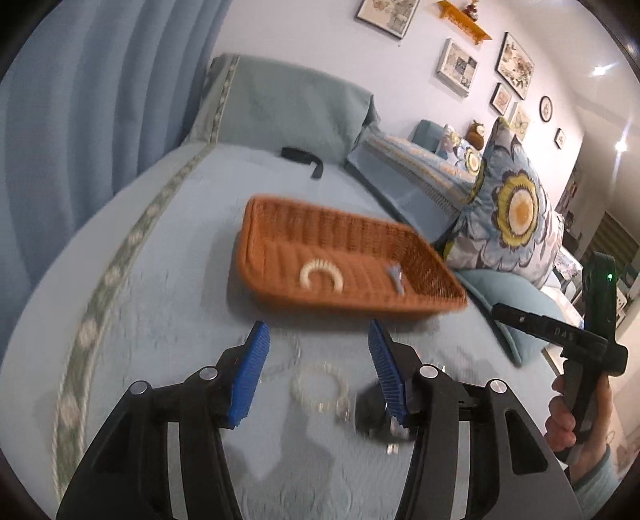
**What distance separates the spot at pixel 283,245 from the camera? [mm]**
Roughly 351 millimetres.

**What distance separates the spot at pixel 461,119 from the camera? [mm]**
Roughly 1268 millimetres.

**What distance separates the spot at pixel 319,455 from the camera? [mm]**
Roughly 151 millimetres.

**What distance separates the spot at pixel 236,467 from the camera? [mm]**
Roughly 124 millimetres.

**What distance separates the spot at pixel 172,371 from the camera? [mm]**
Roughly 167 millimetres.

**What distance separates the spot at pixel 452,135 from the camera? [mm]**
Roughly 1086 millimetres.

